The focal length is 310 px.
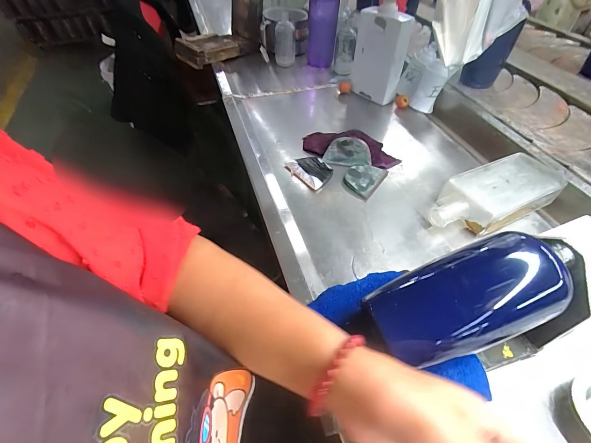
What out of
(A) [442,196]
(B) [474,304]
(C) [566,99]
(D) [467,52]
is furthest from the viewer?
(C) [566,99]

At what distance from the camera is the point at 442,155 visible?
602 millimetres

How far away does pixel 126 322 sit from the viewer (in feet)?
0.64

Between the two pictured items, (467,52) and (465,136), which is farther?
(465,136)

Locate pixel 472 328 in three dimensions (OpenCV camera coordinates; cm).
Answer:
(14.9, 9.0, 26.3)

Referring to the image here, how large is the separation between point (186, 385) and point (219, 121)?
131.6 cm

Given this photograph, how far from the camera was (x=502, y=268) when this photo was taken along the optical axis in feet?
0.91

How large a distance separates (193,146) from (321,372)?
5.098 ft

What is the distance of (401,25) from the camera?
61.4 cm

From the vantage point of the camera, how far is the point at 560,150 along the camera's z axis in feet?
1.84

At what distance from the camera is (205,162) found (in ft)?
5.33

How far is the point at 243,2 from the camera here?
2.880ft

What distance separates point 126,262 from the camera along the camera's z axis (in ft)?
0.80

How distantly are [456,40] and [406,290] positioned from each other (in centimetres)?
44.2

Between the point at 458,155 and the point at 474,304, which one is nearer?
the point at 474,304

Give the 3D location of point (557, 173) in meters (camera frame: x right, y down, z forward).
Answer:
(0.412, -0.075, 0.492)

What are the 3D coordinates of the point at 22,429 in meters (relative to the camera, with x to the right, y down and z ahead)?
(-0.116, 0.089, 0.133)

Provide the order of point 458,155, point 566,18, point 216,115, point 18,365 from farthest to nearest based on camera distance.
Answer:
point 216,115
point 566,18
point 458,155
point 18,365

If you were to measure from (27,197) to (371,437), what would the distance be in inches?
10.27

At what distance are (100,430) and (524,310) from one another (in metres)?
0.31

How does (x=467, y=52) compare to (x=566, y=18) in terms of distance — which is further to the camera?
(x=566, y=18)

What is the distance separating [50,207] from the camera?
0.20m

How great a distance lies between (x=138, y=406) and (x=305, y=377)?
0.10 m
